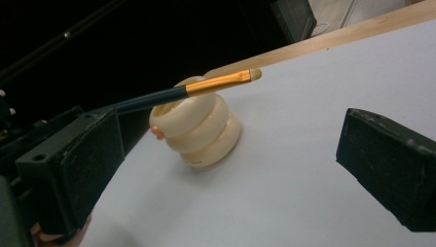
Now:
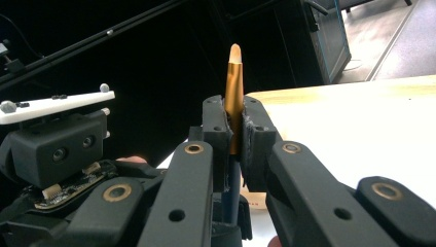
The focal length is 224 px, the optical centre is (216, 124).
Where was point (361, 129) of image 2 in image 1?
[289, 82]
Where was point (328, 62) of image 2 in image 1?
[293, 29]
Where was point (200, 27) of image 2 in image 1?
[160, 15]
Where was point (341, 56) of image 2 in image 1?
[308, 23]
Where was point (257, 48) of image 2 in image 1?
[222, 28]
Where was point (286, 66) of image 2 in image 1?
[252, 41]
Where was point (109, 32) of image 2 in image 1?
[66, 35]
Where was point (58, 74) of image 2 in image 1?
[22, 86]
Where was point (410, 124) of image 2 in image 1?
[325, 69]
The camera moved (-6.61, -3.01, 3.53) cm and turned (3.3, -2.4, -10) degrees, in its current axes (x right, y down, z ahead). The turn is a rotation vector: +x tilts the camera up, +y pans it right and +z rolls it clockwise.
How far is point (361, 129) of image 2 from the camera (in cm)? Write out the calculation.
Same point in image 1: (289, 82)
Lens distortion: small
Without the rotation = (289, 82) rotated by (-3.3, 2.4, 10) degrees = (304, 109)
Parallax in x = 304 - 361 = -57 px
Pixels from centre = 304 - 216 = 88 px
Depth = (focal length * move right - pixels from centre * move ahead) / parallax = (224 * (-6.61) - 88 * 3.53) / (-57) = (-1480.64 - 310.64) / (-57) = -1791.28 / (-57) = 31.4 cm
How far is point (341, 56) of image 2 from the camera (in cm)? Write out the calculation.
Same point in image 1: (308, 23)
Lens distortion: small
Without the rotation = (308, 23) rotated by (-3.3, 2.4, 10) degrees = (332, 54)
Parallax in x = 332 - 341 = -9 px, too small to triangulate
Depth ≈ 179.8 cm
